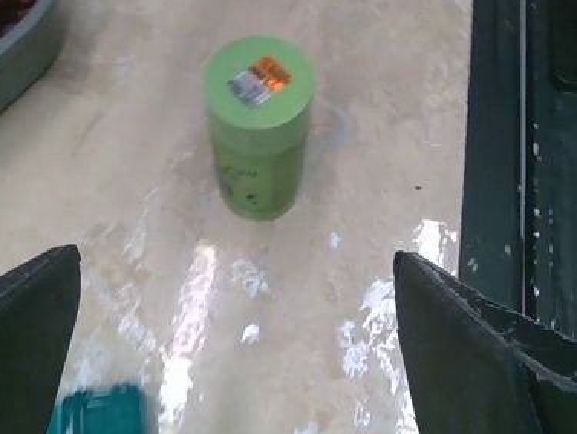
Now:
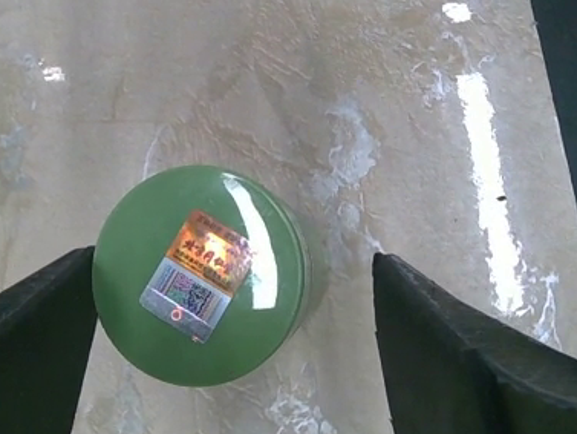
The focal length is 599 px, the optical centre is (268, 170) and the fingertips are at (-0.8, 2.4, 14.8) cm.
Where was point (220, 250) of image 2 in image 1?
[274, 74]
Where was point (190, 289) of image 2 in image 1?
[254, 85]
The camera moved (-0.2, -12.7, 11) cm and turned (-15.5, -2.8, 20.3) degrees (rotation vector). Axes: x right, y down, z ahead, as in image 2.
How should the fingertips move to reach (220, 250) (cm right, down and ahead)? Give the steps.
Same point in image 1: (274, 74)
Lens distortion: small
With the camera's turn undone = (274, 74) rotated by (15.5, 2.8, -20.3) degrees = (238, -102)
Disparity in y = -102 - 250 = -352 px
Pixels from centre = -102 - 170 = -272 px
Depth = (focal length * move down - pixels from centre * move ahead) / disparity = (599 * (-12.7) - (-272) * 11) / (-352) = (-7607.3 - (-2992)) / (-352) = -4615.3 / (-352) = 13.1 cm
Right of the camera = (x - centre x) * depth / focal length = (220 - 268) * 13.1 / 599 = -1.0 cm
Down from the camera = (y - centre y) * depth / focal length = (250 - 170) * 13.1 / 599 = 1.7 cm
From the fingertips = (right, down, depth) - fingertips = (-1.0, 1.7, 13.1) - (-0.8, 2.4, 14.8) = (-0.2, -0.7, -1.7) cm
Between the fingers? maybe
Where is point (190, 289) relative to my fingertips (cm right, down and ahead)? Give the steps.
Same point in image 1: (254, 85)
Lens distortion: small
With the camera's turn undone = (254, 85) rotated by (15.5, 2.8, -20.3) degrees = (222, -82)
Disparity in y = -82 - 289 = -371 px
Pixels from centre = -82 - 170 = -252 px
Depth = (focal length * move down - pixels from centre * move ahead) / disparity = (599 * (-12.7) - (-252) * 11) / (-371) = (-7607.3 - (-2772)) / (-371) = -4835.3 / (-371) = 13.0 cm
Right of the camera = (x - centre x) * depth / focal length = (190 - 268) * 13.0 / 599 = -1.7 cm
Down from the camera = (y - centre y) * depth / focal length = (289 - 170) * 13.0 / 599 = 2.6 cm
From the fingertips = (right, down, depth) - fingertips = (-1.7, 2.6, 13.0) - (-0.8, 2.4, 14.8) = (-0.9, 0.2, -1.8) cm
Between the fingers? maybe
